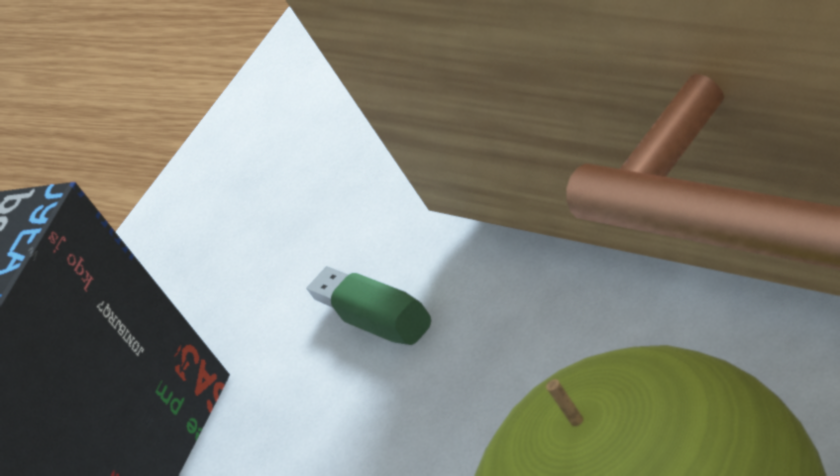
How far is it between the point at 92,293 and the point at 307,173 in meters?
0.105

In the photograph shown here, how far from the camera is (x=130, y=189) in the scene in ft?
7.540

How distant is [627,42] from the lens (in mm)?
445

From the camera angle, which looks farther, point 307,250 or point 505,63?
point 307,250

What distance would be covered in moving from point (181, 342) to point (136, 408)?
0.023m

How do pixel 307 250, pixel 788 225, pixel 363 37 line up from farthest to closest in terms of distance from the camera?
pixel 307 250 → pixel 363 37 → pixel 788 225

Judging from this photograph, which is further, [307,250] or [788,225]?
[307,250]

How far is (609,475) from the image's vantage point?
0.392 m

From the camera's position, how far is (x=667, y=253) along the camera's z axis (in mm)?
503

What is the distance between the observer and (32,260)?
0.519 m

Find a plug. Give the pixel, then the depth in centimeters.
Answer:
(371, 305), 54.6 centimeters

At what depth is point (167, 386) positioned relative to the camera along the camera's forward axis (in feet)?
1.815

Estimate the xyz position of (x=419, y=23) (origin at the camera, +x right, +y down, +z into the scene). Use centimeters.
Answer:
(0.0, -4.7, 49.2)

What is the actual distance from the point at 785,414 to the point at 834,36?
2.72 inches

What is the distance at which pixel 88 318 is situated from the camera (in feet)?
1.747

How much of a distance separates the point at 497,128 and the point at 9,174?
199.4 centimetres

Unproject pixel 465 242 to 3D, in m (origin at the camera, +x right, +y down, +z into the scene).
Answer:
(0.011, 0.001, 0.565)

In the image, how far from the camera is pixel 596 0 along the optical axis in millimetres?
441
